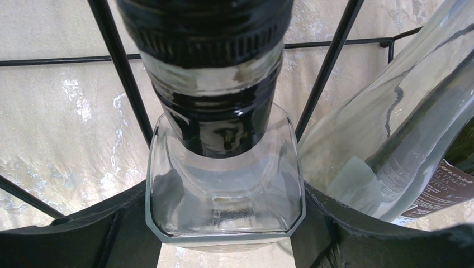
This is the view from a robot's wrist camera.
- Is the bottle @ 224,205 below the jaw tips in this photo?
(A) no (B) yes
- B
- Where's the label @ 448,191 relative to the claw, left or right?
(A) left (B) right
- B
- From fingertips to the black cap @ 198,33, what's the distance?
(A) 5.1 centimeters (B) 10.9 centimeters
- B
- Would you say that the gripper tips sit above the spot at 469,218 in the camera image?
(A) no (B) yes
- B
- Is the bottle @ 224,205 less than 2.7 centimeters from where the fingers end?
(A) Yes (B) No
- B
